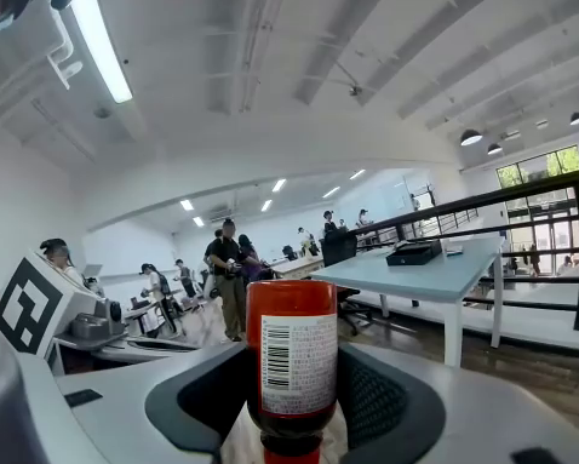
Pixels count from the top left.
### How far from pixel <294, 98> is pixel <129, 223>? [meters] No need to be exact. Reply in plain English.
approx 4.6 m

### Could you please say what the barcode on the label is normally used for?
Scanning to identify the product.

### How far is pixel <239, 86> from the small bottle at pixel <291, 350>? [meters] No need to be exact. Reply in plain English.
I get 3.1 m.

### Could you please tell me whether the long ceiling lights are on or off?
The long ceiling lights are on.

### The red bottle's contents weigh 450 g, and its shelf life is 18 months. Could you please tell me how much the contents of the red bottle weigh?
The contents of the red bottle weigh 450 g.

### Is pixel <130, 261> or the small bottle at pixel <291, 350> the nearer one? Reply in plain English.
The nearer one is the small bottle at pixel <291, 350>.

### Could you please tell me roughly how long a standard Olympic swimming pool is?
50 metres.

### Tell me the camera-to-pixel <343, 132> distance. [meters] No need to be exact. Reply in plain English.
The camera is 3.4 m from pixel <343, 132>.

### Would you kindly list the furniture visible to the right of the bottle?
A pale blue table and a black chair.

